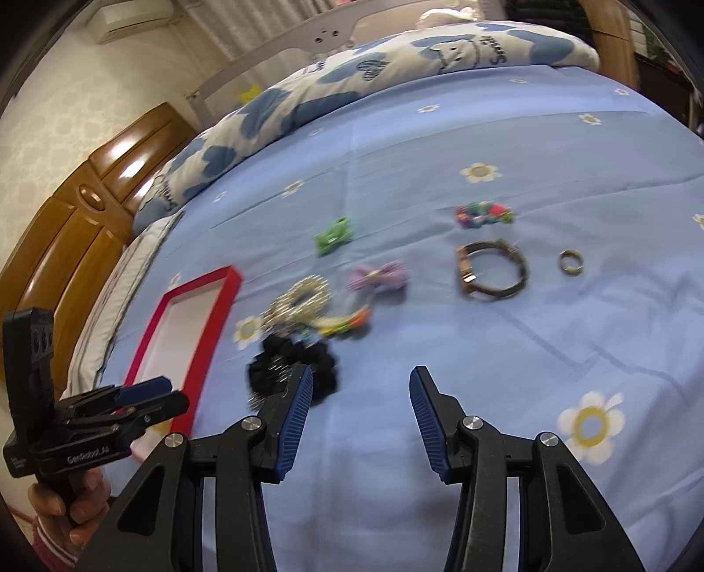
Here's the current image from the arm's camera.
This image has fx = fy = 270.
Prompt: Could you figure out which of point x=249, y=340 and point x=482, y=263 is farther away? Use a full sentence.
Response: Of point x=249, y=340 and point x=482, y=263, the one sitting further away is point x=249, y=340.

Prompt: Does the gap between the lens and point x=578, y=214 exceed 77mm?
Response: Yes.

Prompt: depth check: point x=474, y=437 beyond point x=392, y=231?
Response: No.

Prompt: Check: point x=360, y=210 nearer than 200mm to camera?
Response: No.

